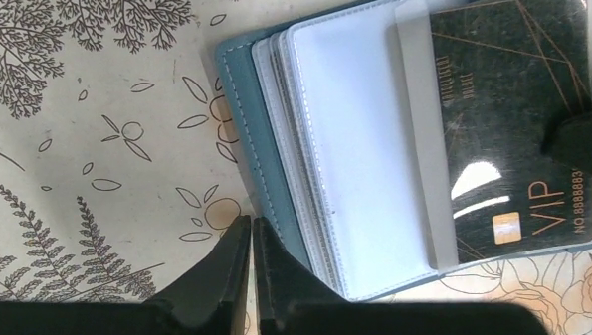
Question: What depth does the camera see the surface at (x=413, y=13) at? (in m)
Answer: Approximately 0.129 m.

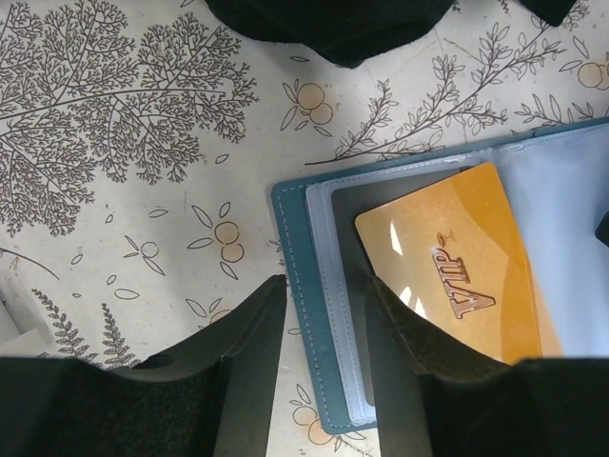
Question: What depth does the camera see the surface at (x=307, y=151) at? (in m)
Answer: Approximately 0.156 m.

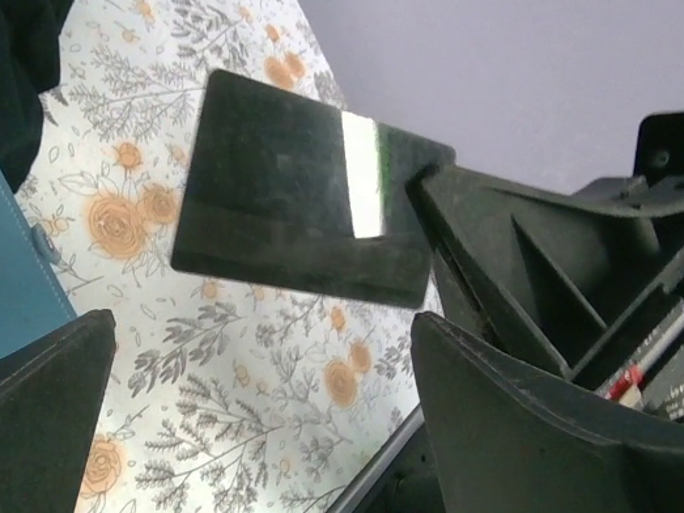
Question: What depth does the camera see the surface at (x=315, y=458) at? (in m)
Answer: Approximately 0.404 m.

